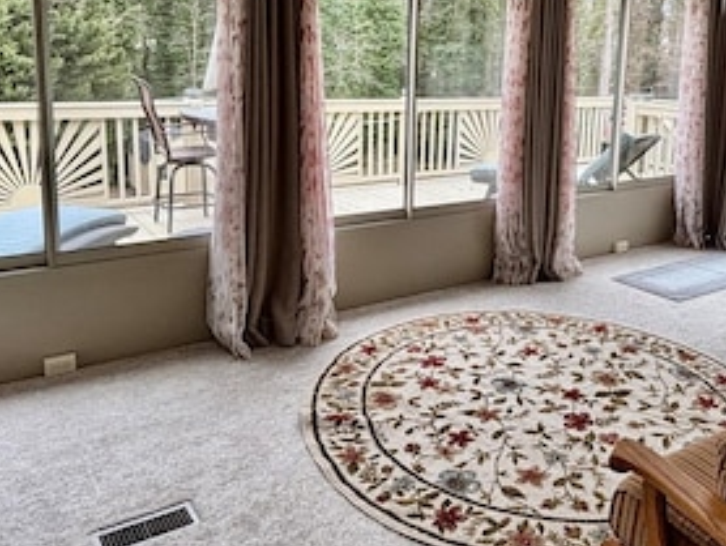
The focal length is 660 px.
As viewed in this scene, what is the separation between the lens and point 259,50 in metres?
2.94

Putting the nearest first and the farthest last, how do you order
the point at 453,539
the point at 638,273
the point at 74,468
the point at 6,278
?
1. the point at 453,539
2. the point at 74,468
3. the point at 6,278
4. the point at 638,273

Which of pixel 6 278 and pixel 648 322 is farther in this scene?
pixel 648 322

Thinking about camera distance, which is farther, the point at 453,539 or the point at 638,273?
the point at 638,273

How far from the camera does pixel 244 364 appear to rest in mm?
3210

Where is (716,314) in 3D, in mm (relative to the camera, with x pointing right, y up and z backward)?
(2036, -221, -3644)

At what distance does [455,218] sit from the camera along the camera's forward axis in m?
4.05

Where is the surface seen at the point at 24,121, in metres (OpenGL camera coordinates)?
(-1.96, 0.94, -4.09)

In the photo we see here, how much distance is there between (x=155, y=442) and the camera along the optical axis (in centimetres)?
260

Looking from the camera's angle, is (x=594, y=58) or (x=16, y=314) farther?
(x=594, y=58)

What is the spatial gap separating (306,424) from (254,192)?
42.7 inches

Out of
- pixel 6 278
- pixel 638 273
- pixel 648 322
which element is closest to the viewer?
pixel 6 278

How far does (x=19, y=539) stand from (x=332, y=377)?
127cm

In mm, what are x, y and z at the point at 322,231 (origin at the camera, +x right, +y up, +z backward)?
(-174, 234, -3307)

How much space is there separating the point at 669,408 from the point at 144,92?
2994 millimetres

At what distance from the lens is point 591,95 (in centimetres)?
488

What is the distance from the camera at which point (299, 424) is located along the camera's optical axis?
2697mm

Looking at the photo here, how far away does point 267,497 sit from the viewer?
2.30 m

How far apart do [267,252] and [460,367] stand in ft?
3.47

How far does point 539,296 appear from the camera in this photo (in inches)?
157

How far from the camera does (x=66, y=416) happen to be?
2785 mm

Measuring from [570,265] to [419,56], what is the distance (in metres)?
1.69

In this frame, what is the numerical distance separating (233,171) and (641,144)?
3226 millimetres
